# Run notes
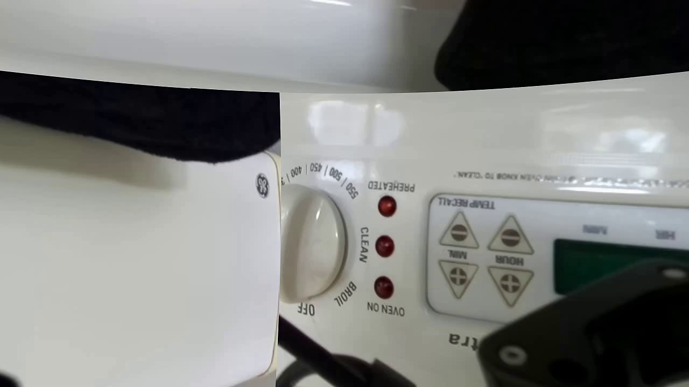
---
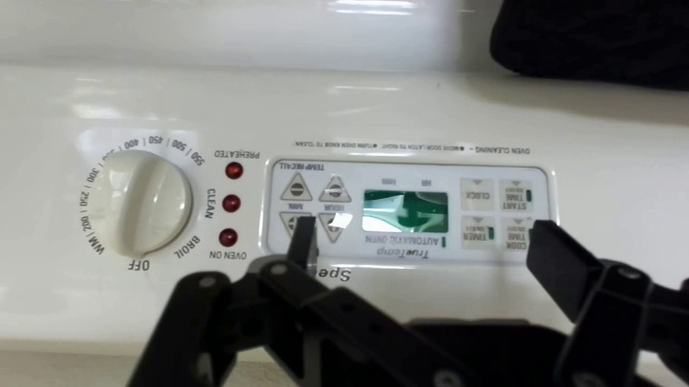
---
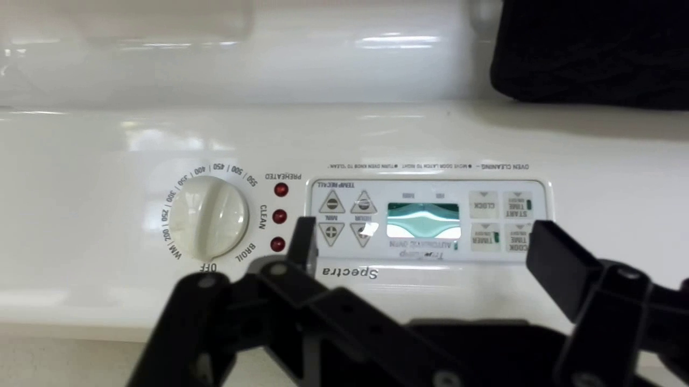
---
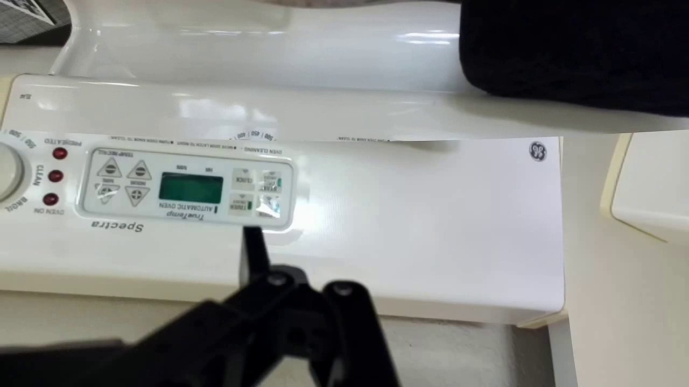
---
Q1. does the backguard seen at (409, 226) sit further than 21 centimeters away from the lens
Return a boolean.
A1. True

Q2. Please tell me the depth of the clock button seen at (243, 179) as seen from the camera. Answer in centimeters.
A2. It's roughly 34.0 centimeters from the lens.

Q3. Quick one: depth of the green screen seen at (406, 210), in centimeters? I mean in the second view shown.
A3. The depth is 20.6 centimeters.

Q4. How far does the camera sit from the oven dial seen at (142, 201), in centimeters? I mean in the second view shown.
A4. I'd say 19.2 centimeters.

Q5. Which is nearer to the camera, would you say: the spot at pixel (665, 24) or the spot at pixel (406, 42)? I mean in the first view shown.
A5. The spot at pixel (665, 24) is closer to the camera.

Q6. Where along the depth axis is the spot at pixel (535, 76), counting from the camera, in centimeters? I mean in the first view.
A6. Around 14.1 centimeters.

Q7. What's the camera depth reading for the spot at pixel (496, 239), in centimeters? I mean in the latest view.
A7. Roughly 30.3 centimeters.

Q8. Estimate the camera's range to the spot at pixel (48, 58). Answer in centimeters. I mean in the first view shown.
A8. That's 15.9 centimeters.

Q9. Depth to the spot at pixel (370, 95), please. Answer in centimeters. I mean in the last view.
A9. The spot at pixel (370, 95) sits about 34.0 centimeters away.

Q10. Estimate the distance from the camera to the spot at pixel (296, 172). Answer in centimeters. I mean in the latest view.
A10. I'd say 33.6 centimeters.

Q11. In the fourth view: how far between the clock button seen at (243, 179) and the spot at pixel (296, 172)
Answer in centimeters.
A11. About 4.6 centimeters, straight-line.

